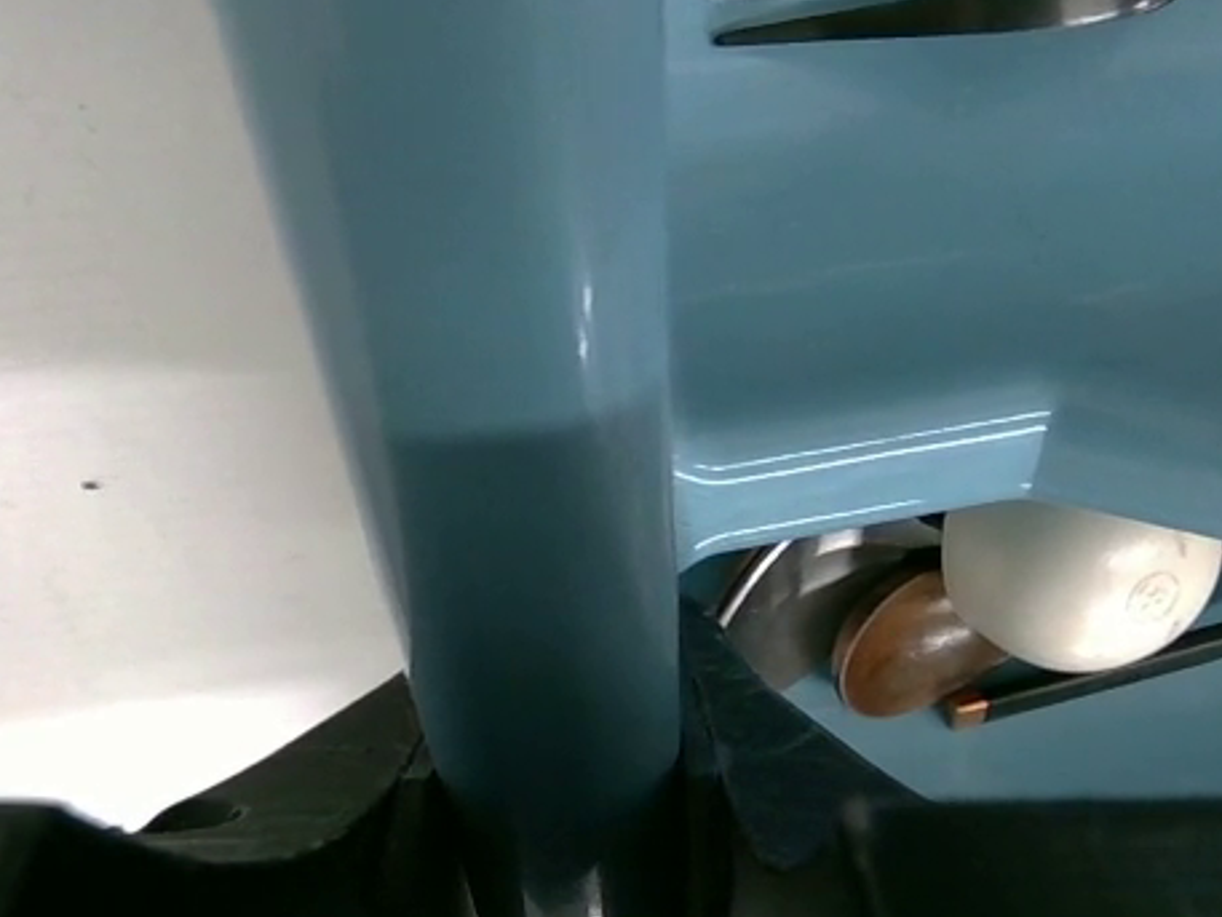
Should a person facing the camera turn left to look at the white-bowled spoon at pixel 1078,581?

yes

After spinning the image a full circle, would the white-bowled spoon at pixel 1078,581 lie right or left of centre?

right

